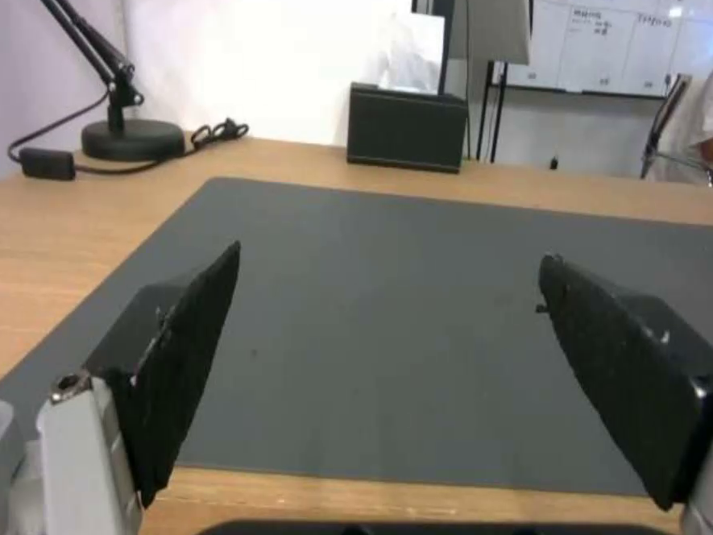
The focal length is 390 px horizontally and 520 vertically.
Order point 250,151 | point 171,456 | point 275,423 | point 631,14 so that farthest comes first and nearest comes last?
point 631,14
point 250,151
point 275,423
point 171,456

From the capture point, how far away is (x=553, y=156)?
2.956 m

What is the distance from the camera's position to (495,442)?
0.697 feet

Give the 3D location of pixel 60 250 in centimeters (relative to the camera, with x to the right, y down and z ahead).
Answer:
(-25.8, -1.1, 33.6)

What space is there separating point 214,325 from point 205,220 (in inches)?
12.84

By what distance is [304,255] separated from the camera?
0.367m

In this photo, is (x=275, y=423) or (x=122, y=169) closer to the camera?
(x=275, y=423)

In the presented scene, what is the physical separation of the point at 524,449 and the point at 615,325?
0.135 meters

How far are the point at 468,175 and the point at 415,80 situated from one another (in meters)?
0.155

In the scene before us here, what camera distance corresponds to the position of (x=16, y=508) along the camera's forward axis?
7.2 centimetres

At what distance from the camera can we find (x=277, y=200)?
1.584 feet

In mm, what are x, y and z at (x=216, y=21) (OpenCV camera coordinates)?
(-261, -343, 719)

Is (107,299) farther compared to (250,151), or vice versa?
(250,151)

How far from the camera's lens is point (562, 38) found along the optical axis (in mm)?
2609

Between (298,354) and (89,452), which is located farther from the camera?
(298,354)

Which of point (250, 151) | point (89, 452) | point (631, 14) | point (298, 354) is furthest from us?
point (631, 14)

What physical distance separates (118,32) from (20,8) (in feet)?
0.508

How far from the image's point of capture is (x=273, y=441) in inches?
7.81

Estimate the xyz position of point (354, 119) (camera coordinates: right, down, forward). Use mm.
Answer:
(-4, -186, 651)

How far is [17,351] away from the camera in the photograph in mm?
229

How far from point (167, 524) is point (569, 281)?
0.173 m

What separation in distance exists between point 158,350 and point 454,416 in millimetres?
180

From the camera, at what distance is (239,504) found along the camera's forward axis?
0.576 feet
